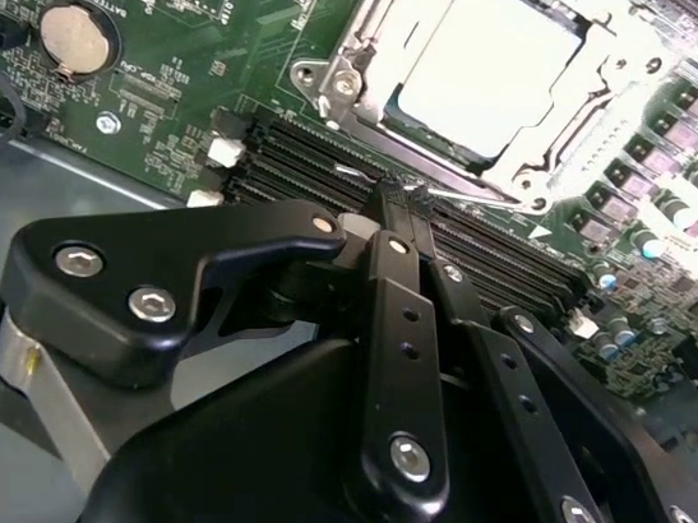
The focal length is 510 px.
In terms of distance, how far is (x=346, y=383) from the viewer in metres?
0.08

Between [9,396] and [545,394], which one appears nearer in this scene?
[9,396]

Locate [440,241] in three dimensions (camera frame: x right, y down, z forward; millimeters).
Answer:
(35, -8, 190)

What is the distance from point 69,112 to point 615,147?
0.18 m

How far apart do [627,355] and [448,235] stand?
0.350 ft

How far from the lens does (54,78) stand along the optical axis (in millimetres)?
163

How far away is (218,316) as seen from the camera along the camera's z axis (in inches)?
3.81

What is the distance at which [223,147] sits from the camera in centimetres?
15.5

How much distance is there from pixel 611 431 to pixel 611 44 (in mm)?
113

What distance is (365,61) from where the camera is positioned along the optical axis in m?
0.15

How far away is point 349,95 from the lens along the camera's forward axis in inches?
6.16

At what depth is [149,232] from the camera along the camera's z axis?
8.5 centimetres

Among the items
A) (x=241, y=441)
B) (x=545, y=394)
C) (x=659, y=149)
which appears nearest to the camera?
(x=241, y=441)

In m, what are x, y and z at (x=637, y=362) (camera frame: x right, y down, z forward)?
(0.130, 0.046, 0.226)

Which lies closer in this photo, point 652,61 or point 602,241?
point 652,61

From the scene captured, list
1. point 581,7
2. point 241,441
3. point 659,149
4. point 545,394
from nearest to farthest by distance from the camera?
1. point 241,441
2. point 545,394
3. point 581,7
4. point 659,149

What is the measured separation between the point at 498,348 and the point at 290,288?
0.04m

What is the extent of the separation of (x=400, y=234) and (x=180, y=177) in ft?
0.30

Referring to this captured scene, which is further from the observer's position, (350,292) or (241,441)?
(350,292)

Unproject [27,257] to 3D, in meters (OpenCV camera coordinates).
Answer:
(-0.044, -0.001, 0.070)

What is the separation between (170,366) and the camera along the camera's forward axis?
0.241 feet

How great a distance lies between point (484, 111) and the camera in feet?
0.51

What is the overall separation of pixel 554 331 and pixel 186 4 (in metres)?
0.17
